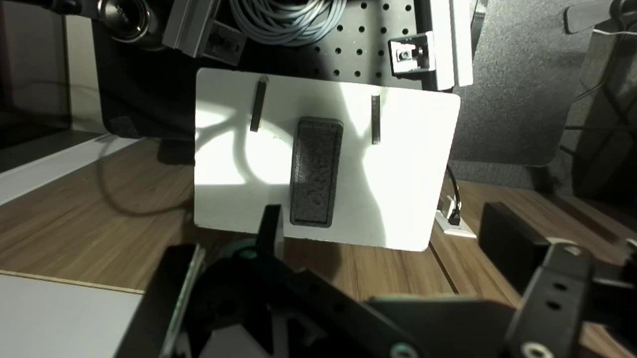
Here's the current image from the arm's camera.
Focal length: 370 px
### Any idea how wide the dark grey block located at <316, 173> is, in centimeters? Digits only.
6

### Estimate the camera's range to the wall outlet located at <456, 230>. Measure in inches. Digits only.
38

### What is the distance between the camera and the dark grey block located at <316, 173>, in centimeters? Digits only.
43

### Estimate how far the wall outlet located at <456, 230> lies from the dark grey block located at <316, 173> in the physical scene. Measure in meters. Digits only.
0.66

